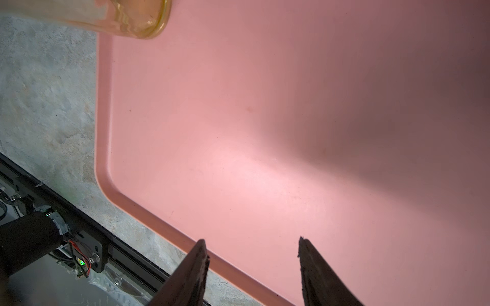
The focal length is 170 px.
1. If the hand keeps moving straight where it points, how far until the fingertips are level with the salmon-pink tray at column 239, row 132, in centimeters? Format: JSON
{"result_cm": 7.9}
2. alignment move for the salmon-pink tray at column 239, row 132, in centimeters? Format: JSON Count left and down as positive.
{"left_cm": 1.0, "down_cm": -3.4}
